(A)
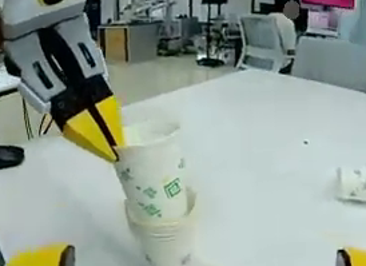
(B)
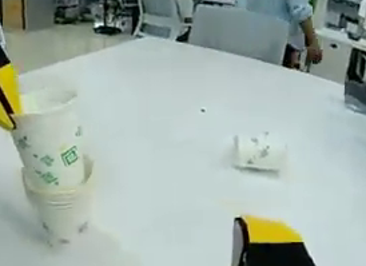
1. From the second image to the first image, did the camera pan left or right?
left
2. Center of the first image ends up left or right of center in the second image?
left
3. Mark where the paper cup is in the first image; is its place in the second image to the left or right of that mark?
left
